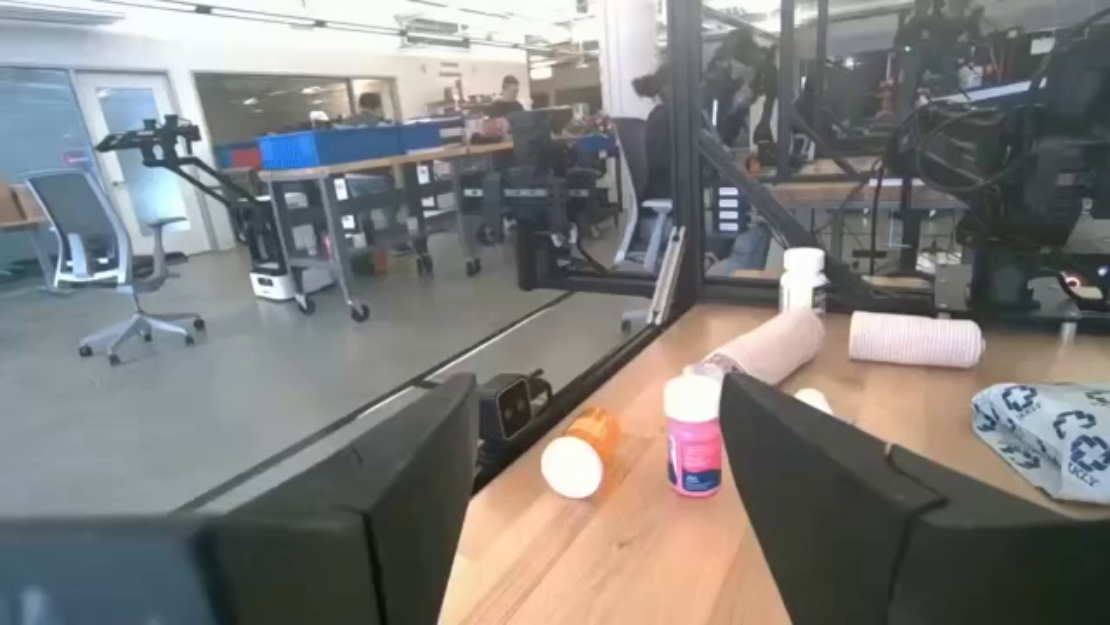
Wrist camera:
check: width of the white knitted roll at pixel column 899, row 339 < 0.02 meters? No.
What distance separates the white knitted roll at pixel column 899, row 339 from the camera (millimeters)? 537 millimeters.
